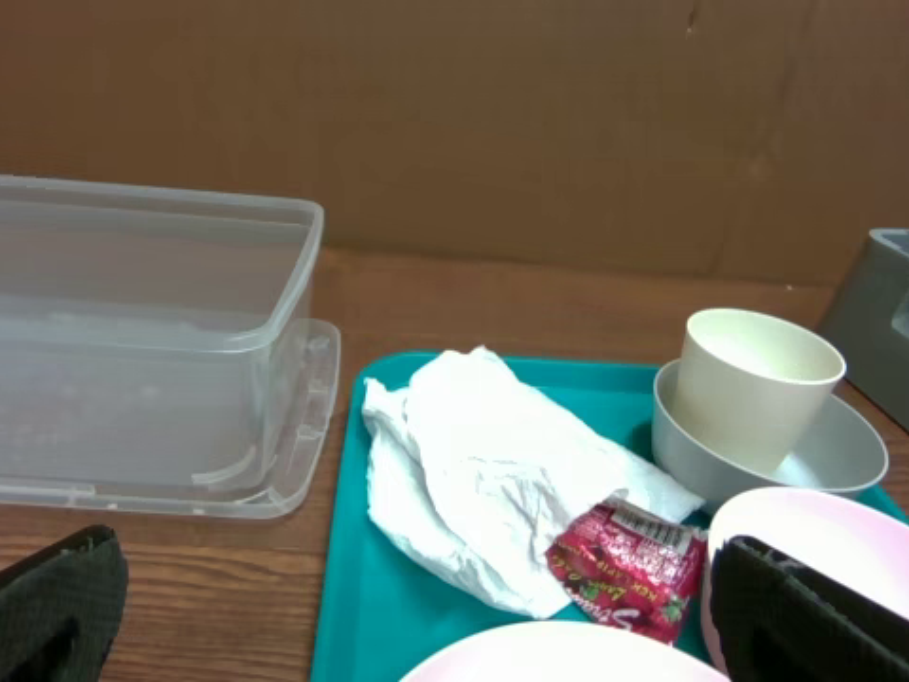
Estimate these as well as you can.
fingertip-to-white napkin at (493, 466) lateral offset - right by 0.035 metres
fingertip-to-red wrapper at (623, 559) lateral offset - right by 0.087 metres
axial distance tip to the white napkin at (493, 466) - 0.180 metres
